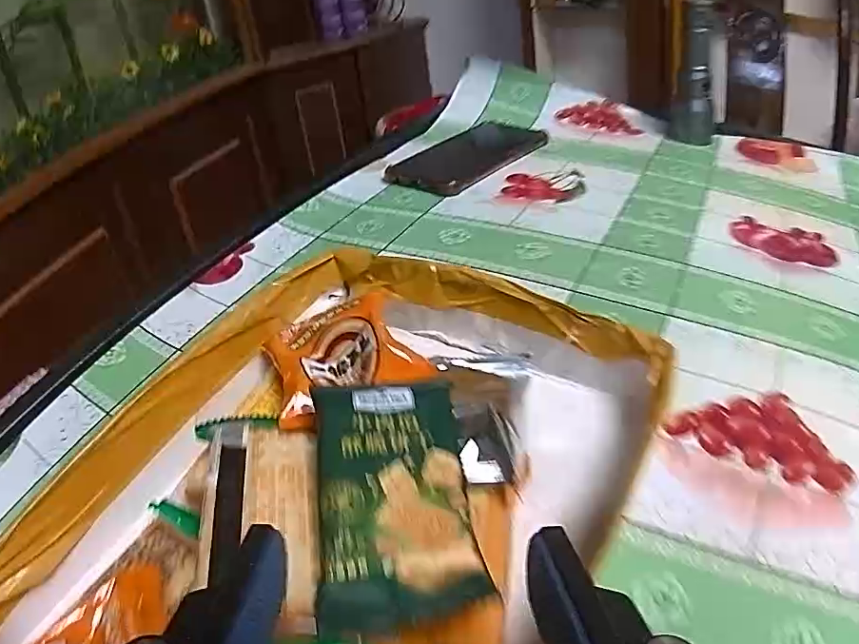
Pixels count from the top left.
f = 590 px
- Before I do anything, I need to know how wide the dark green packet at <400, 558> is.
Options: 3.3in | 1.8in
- 1.8in
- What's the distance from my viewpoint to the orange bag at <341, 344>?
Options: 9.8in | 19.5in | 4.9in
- 9.8in
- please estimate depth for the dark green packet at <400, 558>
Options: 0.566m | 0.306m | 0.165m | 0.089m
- 0.165m
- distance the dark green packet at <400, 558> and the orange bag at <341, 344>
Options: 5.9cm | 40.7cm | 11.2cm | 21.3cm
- 11.2cm
